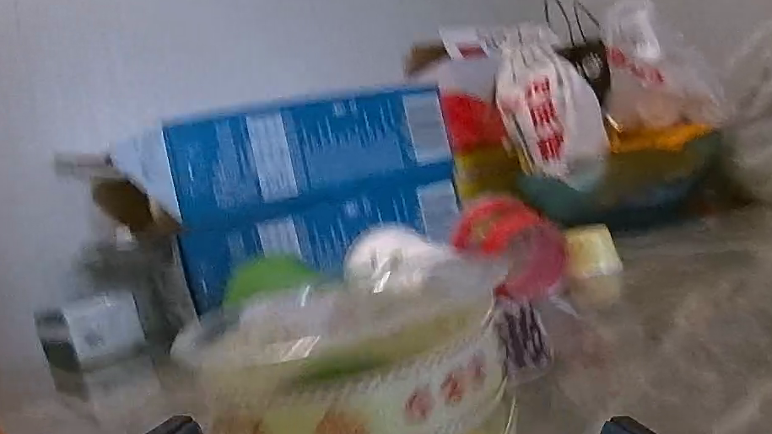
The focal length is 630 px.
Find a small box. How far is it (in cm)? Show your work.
Position in the image: (261, 163)
Edge pixels: (271, 103), (291, 211)
Span in pixels = √((291 − 271)² + (211 − 103)²) = 110 px
Physical span ≈ 10.8 cm
Distance from the camera = focal length × physical span ÷ span in pixels = 630 × 10.8 ÷ 110 = 61.9 cm
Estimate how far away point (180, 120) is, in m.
0.532
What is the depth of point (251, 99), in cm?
84.2
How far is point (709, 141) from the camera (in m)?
0.567
